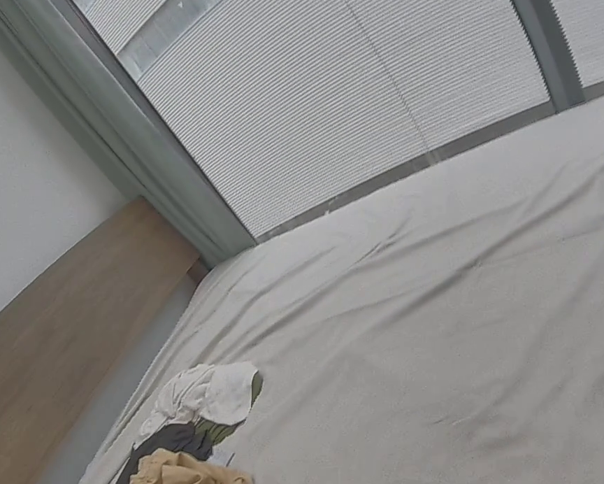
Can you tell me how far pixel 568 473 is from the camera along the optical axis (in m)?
0.258

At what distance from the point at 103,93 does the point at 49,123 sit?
1.089ft

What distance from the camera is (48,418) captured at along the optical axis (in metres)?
0.844

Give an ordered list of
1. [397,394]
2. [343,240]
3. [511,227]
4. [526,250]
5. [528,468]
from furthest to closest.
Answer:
[343,240]
[511,227]
[526,250]
[397,394]
[528,468]

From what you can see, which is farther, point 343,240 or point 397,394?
point 343,240

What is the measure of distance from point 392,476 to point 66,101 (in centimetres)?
173.3

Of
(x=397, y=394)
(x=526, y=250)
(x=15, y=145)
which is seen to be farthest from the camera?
(x=15, y=145)

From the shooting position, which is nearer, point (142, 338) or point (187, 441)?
point (187, 441)

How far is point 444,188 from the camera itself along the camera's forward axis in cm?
98.8

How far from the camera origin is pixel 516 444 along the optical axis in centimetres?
32.1

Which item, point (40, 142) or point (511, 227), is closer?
point (511, 227)

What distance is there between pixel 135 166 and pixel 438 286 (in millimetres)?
1314

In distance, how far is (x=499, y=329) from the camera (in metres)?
0.477

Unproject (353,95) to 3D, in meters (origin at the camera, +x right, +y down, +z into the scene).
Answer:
(0.183, -0.539, 1.314)

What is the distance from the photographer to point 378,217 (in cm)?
108.6

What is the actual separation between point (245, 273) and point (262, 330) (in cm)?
48.3

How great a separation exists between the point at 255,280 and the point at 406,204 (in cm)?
55.3

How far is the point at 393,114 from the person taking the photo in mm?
1305

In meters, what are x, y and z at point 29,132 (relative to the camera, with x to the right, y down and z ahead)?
(-1.106, -0.496, 1.289)

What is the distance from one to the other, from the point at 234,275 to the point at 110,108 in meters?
0.829

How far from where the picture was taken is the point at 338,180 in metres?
1.467

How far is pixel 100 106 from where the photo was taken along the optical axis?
1333 millimetres

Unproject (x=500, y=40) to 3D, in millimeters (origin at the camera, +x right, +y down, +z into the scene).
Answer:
(660, -712, 1099)
